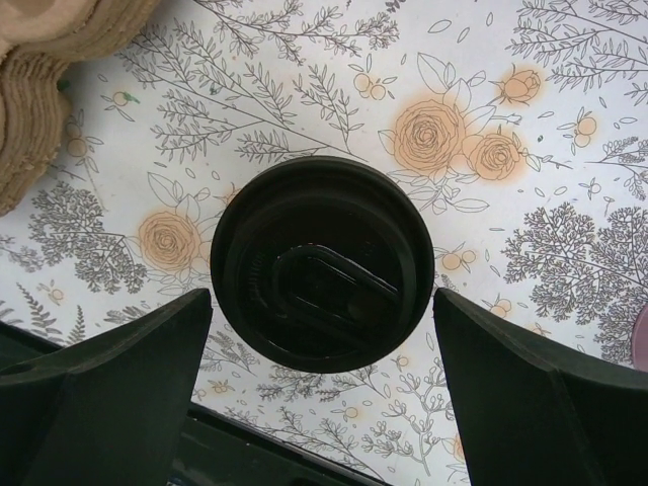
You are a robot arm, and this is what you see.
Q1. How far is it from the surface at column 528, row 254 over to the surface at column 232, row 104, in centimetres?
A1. 20.0cm

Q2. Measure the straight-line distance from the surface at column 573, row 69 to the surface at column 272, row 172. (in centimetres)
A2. 18.5cm

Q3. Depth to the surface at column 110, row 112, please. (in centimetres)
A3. 23.4cm

